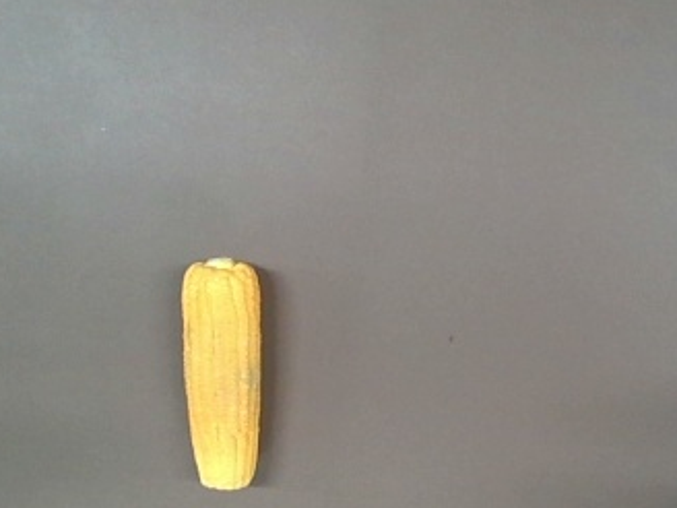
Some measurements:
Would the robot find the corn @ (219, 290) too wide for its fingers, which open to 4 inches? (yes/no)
no
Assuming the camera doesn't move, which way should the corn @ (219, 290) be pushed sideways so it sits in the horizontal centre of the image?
right
